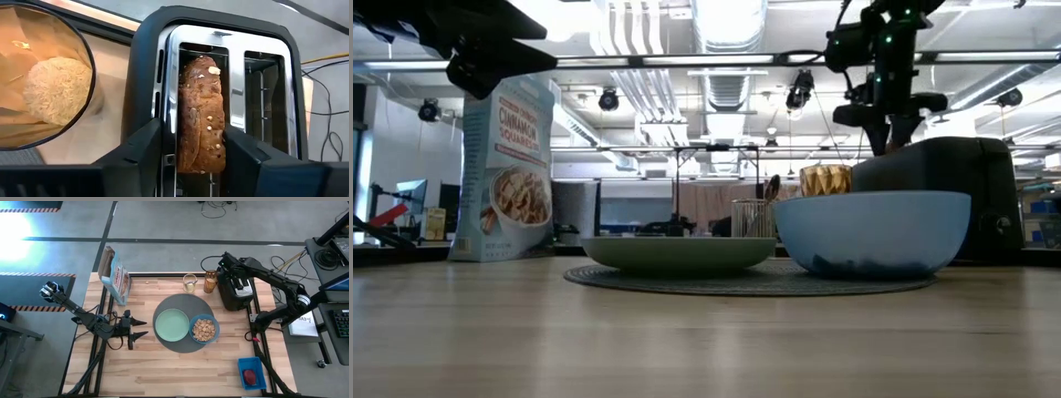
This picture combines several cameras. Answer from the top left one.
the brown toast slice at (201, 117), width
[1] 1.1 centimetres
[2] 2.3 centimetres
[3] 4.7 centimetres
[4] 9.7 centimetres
2
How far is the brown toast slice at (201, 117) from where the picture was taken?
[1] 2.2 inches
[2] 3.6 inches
2
